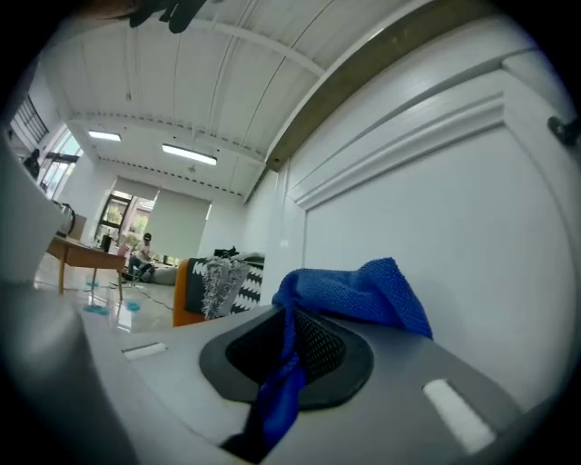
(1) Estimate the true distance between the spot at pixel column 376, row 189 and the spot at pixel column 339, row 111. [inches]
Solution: 5.4 inches.
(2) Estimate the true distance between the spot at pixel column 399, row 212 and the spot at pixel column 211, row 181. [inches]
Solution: 171.5 inches.
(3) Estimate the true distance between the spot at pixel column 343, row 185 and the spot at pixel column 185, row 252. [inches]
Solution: 165.3 inches.
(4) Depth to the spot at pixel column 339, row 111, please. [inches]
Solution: 5.4 inches.
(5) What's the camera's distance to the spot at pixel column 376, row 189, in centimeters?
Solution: 8.8 centimeters.
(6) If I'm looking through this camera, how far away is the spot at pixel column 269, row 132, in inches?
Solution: 81.5 inches.
